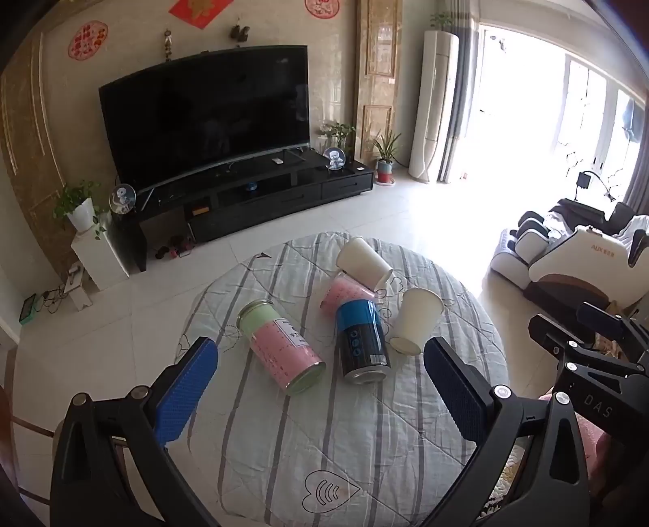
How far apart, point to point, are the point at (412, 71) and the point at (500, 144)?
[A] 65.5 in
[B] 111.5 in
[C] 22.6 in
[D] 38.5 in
A
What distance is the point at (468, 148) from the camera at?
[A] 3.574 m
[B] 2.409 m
B
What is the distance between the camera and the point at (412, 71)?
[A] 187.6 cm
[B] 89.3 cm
A
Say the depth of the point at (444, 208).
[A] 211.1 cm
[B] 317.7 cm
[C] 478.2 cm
A
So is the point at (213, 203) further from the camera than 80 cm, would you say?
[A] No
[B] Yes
B
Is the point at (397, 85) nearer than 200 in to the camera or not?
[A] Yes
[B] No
A
